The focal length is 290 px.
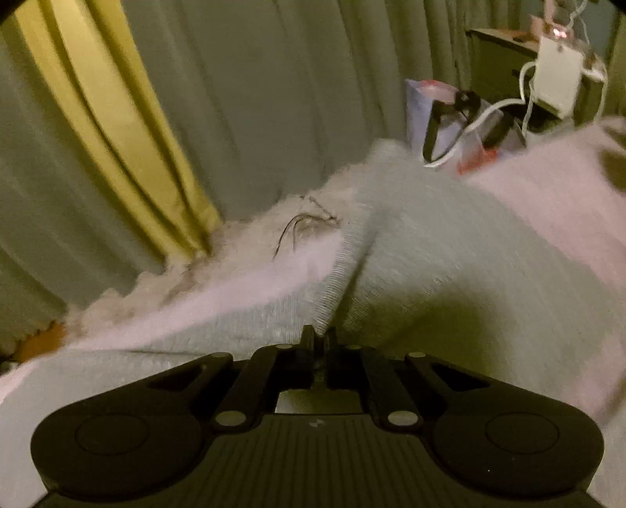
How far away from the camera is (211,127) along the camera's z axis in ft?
2.196

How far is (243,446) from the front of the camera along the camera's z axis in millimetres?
48

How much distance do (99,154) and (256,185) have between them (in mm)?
499

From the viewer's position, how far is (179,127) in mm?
628

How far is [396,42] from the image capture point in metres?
0.647

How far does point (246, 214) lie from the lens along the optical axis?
947 millimetres

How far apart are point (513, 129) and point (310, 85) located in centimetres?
52.8

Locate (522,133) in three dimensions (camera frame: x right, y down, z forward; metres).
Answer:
(0.428, -0.284, 0.455)

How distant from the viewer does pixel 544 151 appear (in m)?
0.253

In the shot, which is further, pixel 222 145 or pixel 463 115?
pixel 222 145

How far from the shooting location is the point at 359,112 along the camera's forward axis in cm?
79.7

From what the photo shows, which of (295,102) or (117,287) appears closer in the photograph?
(295,102)

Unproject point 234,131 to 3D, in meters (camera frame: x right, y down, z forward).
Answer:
(-0.229, -0.373, 0.707)

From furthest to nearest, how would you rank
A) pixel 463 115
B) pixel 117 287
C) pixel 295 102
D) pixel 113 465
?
pixel 117 287 → pixel 295 102 → pixel 463 115 → pixel 113 465

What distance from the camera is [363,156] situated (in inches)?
36.92

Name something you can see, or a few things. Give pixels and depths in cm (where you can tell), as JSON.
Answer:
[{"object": "pants", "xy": [449, 281]}, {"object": "shopping bag", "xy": [449, 117], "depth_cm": 56.2}, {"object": "fluffy white rug", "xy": [243, 257], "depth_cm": 93.5}]

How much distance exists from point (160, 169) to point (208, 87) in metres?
0.263

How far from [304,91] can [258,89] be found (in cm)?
12.9
